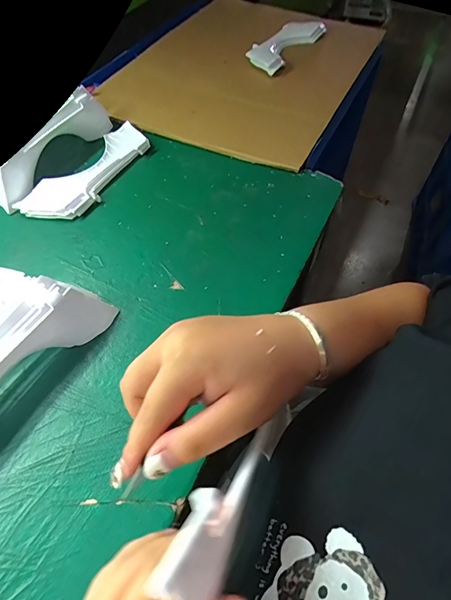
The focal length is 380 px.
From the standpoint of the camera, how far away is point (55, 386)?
430 mm

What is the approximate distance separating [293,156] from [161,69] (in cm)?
39.6

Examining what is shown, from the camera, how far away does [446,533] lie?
0.168 meters

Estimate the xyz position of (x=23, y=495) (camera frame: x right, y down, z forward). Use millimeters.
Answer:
(-194, 189, 365)

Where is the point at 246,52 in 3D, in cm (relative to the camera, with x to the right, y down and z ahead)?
(4.4, -53.2, 81.3)

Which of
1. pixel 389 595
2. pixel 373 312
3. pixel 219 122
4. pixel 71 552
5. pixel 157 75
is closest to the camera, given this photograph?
pixel 389 595

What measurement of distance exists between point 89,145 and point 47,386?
0.446 meters

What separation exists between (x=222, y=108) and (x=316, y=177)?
9.35 inches

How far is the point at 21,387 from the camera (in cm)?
42.7

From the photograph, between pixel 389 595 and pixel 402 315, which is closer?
pixel 389 595

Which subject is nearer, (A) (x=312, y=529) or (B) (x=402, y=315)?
(A) (x=312, y=529)

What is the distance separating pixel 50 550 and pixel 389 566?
305mm

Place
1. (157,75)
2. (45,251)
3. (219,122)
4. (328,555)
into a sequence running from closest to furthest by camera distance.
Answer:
(328,555), (45,251), (219,122), (157,75)

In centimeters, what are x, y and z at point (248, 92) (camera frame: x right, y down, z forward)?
(4.3, -39.4, 71.8)

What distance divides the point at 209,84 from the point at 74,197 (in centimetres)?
40.0

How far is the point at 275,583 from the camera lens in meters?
0.194

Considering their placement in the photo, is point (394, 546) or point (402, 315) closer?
point (394, 546)

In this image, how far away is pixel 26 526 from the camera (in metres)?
0.351

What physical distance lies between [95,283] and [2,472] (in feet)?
0.779

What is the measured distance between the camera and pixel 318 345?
0.245 metres

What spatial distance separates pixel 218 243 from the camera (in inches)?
21.34

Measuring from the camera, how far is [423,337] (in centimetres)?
24.0

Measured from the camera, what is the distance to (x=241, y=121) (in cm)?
67.6
